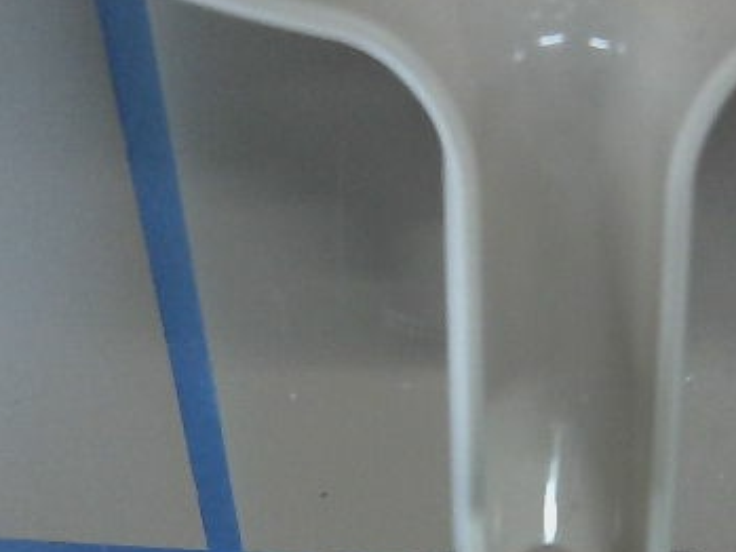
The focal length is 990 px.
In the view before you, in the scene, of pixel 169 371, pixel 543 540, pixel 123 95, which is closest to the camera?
pixel 543 540

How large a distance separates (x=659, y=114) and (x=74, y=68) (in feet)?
0.383

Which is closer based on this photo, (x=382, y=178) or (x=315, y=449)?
(x=382, y=178)

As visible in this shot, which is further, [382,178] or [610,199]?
[382,178]

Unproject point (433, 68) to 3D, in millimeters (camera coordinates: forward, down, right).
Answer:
(159, -33, 10)

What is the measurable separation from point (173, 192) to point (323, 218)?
0.032 meters

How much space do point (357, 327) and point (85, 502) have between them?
97 mm

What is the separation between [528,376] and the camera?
160mm

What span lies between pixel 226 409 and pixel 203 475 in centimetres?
2.3

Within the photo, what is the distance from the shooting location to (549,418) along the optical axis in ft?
0.522

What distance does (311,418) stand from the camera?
24.4 cm

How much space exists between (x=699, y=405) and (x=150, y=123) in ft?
0.450

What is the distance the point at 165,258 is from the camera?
0.744 feet

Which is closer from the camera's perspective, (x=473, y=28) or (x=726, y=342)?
(x=473, y=28)

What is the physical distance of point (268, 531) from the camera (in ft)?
0.871

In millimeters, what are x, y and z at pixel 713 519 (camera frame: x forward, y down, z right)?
(241, 62, 88)

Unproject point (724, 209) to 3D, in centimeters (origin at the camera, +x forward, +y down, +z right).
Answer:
(20.0, -1.4, 7.4)

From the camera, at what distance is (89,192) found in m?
0.221

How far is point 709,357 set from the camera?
218 mm

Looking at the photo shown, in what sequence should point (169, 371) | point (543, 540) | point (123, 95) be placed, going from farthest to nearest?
point (169, 371) > point (123, 95) > point (543, 540)

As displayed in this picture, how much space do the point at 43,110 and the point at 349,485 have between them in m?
0.113

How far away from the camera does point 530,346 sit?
6.30 inches

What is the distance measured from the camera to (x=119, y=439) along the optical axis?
25.6cm
